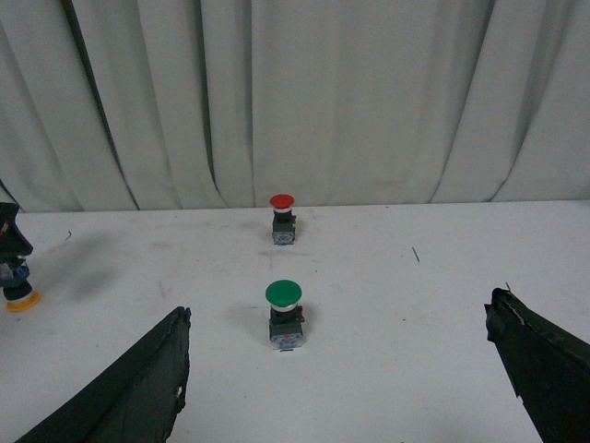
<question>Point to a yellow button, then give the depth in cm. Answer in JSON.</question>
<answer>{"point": [18, 289], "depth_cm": 46.7}</answer>
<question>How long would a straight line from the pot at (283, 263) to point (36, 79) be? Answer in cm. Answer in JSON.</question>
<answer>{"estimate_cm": null}</answer>
